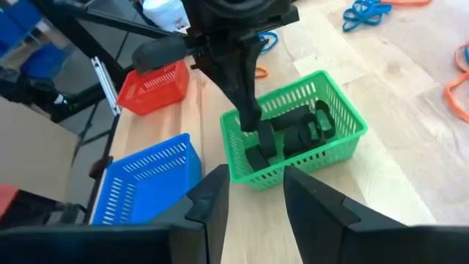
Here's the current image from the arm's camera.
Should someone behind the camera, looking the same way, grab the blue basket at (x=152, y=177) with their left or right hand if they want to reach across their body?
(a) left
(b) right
(b)
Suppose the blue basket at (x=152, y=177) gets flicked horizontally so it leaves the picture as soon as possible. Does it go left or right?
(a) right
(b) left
(b)
